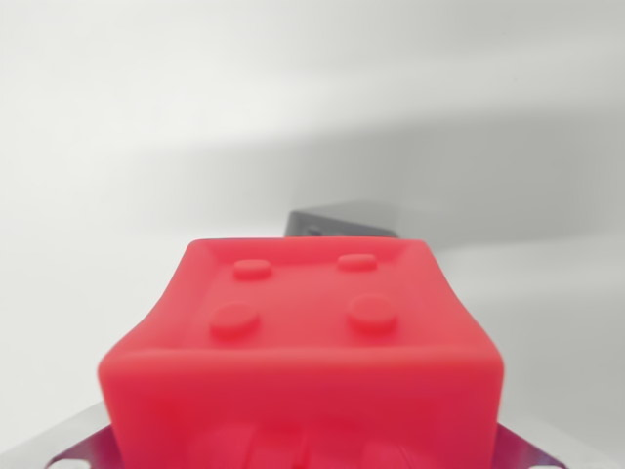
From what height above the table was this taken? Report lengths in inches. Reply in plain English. It's 9.3 inches up.
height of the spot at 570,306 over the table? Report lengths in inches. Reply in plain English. It's 0.0 inches up.
